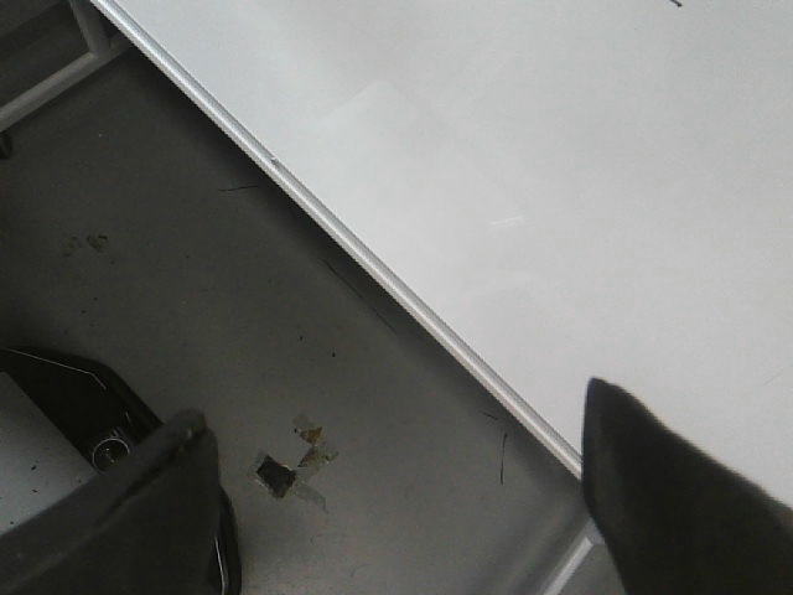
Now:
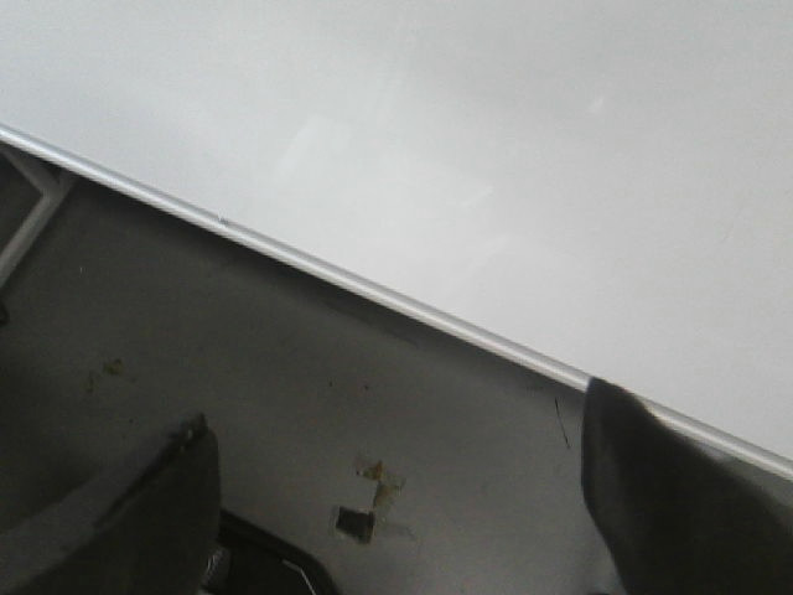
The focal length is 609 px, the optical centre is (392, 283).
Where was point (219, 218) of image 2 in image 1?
[271, 157]
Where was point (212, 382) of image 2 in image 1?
[188, 292]
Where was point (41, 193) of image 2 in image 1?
[88, 49]
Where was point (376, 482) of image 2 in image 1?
[309, 445]
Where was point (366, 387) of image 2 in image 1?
[333, 353]
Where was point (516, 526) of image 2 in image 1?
[424, 534]
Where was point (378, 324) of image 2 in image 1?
[367, 297]
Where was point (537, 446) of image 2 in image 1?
[471, 468]
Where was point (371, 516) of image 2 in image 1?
[293, 474]
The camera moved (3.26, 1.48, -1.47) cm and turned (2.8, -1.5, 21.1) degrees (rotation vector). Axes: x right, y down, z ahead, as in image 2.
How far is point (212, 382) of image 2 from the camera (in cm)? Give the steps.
In image 1: (188, 292)
Lens distortion: small
With the camera's turn undone = (188, 292) rotated by (-2.8, 1.5, -21.1) degrees = (227, 391)
Shift in x = 227 - 212 = 15 px
Pixels from centre = 227 - 392 = -165 px
Depth = (focal length * move right - pixels from centre * move ahead) / shift = (609 * 3.26 - (-165) * (-1.47)) / 15 = (1985.34 - 242.55) / 15 = 1742.79 / 15 = 116.2 cm
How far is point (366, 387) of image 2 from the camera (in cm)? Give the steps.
In image 1: (333, 353)
Lens distortion: small
With the camera's turn undone = (333, 353) rotated by (-2.8, 1.5, -21.1) degrees = (383, 396)
Shift in x = 383 - 366 = 17 px
Pixels from centre = 383 - 392 = -9 px
Depth = (focal length * move right - pixels from centre * move ahead) / shift = (609 * 3.26 - (-9) * (-1.47)) / 17 = (1985.34 - 13.23) / 17 = 1972.11 / 17 = 116.0 cm
